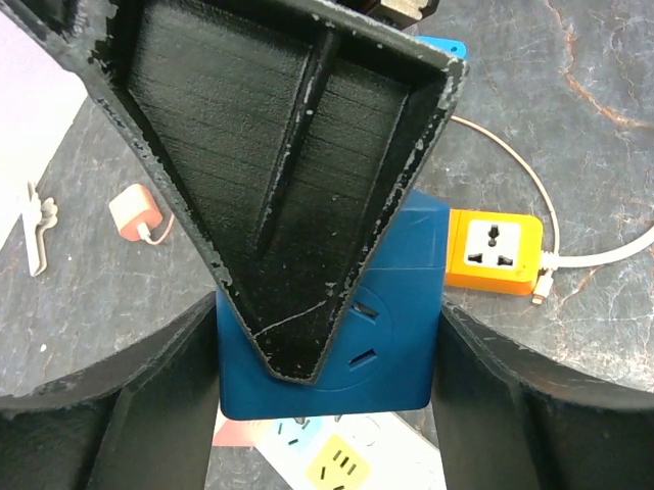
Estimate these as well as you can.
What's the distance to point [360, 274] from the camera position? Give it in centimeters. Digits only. 9.6
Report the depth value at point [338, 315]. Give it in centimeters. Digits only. 10.2
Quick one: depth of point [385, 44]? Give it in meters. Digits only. 0.072
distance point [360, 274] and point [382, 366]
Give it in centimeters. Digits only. 3.4
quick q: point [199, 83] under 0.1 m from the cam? yes
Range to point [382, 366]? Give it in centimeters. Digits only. 11.7
